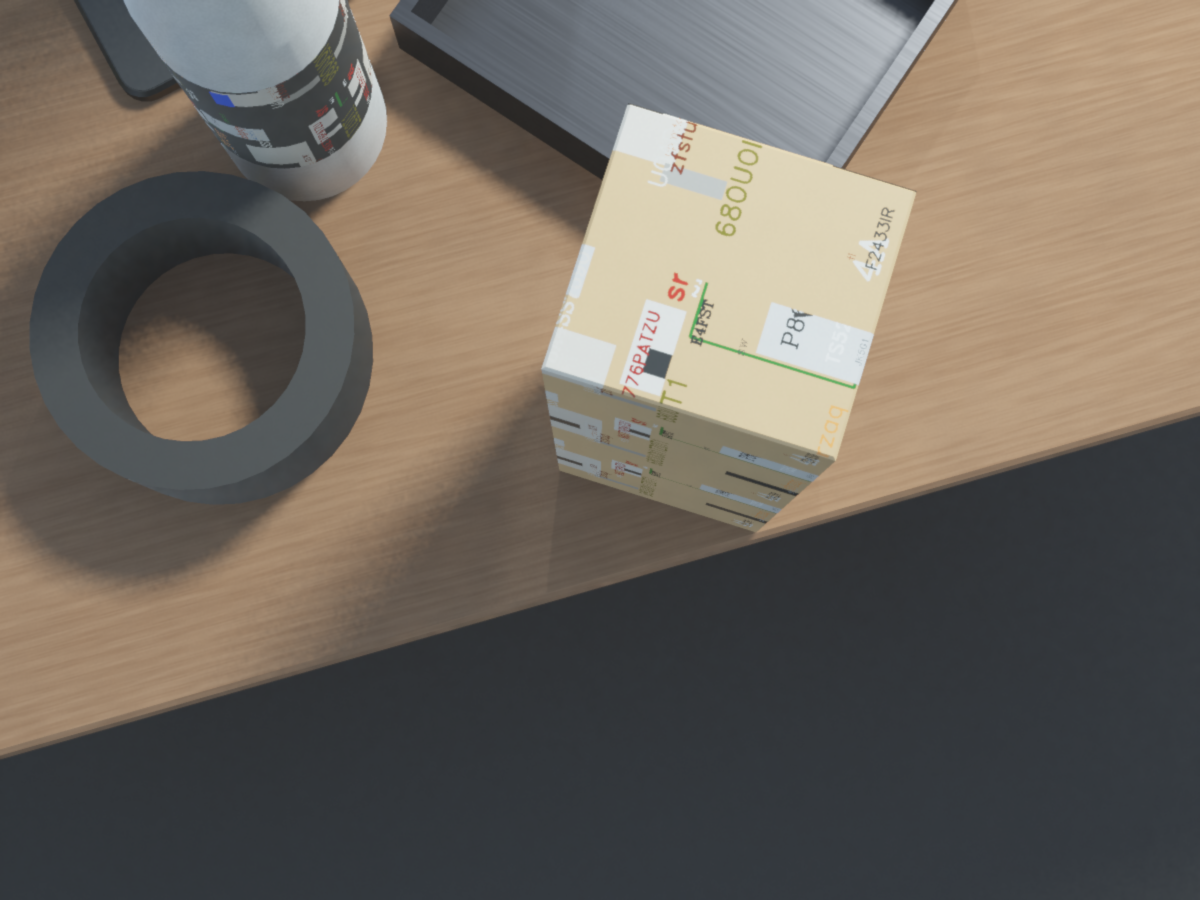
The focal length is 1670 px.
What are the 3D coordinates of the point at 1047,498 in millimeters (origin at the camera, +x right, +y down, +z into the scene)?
(384, 42, 1434)

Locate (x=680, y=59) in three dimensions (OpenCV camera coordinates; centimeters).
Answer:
(3.0, -14.4, 61.7)

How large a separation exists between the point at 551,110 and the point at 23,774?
1017mm

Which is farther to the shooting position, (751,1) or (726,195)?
(751,1)

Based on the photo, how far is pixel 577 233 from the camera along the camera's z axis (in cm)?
61.1

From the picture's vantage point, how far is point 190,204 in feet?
1.847

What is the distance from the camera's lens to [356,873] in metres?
1.390

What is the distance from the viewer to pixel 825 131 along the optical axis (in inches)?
24.16

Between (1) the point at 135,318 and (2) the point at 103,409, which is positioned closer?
(2) the point at 103,409

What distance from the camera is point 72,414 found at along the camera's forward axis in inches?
21.79

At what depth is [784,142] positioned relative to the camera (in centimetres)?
61.3

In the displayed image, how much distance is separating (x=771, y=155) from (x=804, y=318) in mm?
41

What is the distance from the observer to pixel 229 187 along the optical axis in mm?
564

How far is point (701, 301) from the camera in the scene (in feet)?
1.322

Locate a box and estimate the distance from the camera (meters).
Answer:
(718, 319), 0.402 meters

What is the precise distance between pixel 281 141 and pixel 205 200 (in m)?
0.038

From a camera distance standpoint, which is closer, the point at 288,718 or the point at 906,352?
the point at 906,352

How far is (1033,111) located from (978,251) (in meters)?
0.057
